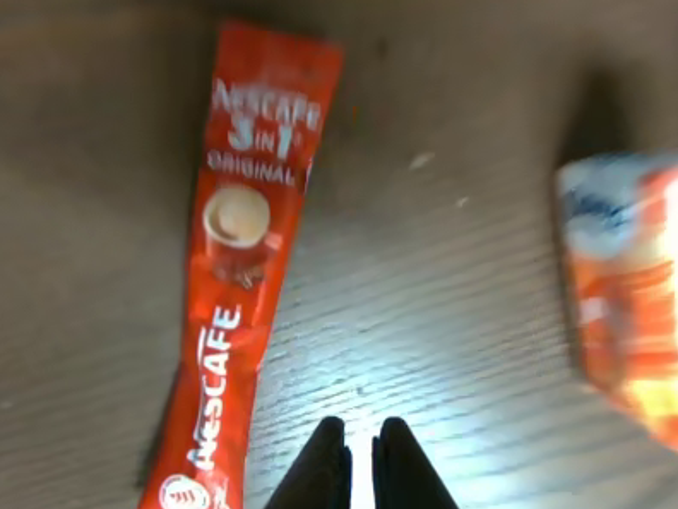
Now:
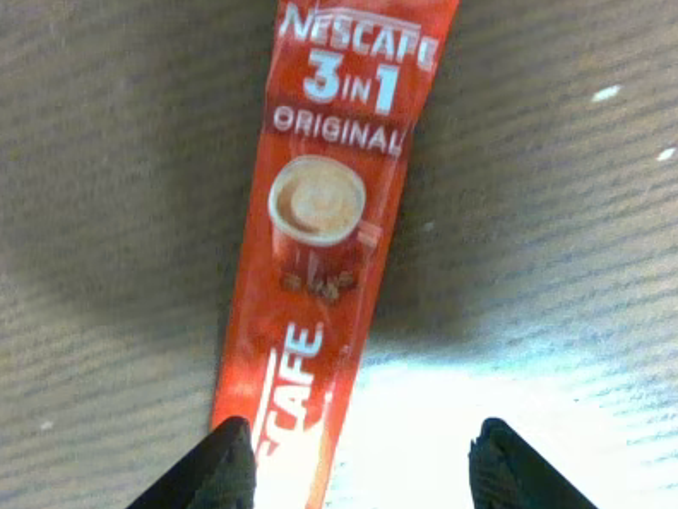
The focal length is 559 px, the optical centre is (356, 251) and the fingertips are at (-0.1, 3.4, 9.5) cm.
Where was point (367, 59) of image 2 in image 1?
[271, 119]
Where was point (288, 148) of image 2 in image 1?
[218, 180]
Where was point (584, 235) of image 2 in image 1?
[409, 257]
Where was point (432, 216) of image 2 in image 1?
[306, 244]
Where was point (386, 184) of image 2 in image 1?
[284, 205]
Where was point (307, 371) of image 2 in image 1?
[228, 341]
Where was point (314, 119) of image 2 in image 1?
[235, 161]
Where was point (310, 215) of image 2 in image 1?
[232, 226]
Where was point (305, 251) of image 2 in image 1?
[229, 252]
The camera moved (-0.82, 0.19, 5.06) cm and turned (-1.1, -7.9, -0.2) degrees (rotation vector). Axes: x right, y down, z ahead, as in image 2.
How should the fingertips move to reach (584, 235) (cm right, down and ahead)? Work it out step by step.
Match in image 1: (409, 257)
Lens distortion: small
With the camera's turn undone = (409, 257) rotated by (1.1, 7.9, 0.2) degrees = (488, 247)
Shift in x = 488 − 584 = -96 px
Pixels from centre = 488 − 356 = 132 px
Depth = (focal length × move right − pixels from centre × move ahead) ÷ shift = (559 × (-0.82) − 132 × 5.06) ÷ (-96) = (-458.38 − 667.92) ÷ (-96) = -1126.3 ÷ (-96) = 11.7 cm
Right of the camera = (x − centre x) × depth ÷ focal length = (584 − 356) × 11.7 ÷ 559 = 4.8 cm
Down from the camera = (y − centre y) × depth ÷ focal length = (235 − 251) × 11.7 ÷ 559 = -0.3 cm
From the fingertips = (right, down, depth) − fingertips = (4.8, -0.3, 11.7) − (-0.1, 3.4, 9.5) = (4.9, -3.7, 2.2) cm
Between the fingers? no
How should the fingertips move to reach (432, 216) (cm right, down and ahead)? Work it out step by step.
Match in image 1: (306, 244)
Lens distortion: small
With the camera's turn undone = (306, 244) rotated by (1.1, 7.9, 0.2) degrees = (383, 233)
Shift in x = 383 − 432 = -49 px
Pixels from centre = 383 − 356 = 27 px
Depth = (focal length × move right − pixels from centre × move ahead) ÷ shift = (559 × (-0.82) − 27 × 5.06) ÷ (-49) = (-458.38 − 136.62) ÷ (-49) = -595 ÷ (-49) = 12.1 cm
Right of the camera = (x − centre x) × depth ÷ focal length = (432 − 356) × 12.1 ÷ 559 = 1.6 cm
Down from the camera = (y − centre y) × depth ÷ focal length = (216 − 251) × 12.1 ÷ 559 = -0.8 cm
From the fingertips = (right, down, depth) − fingertips = (1.6, -0.8, 12.1) − (-0.1, 3.4, 9.5) = (1.7, -4.2, 2.6) cm
Between the fingers? no
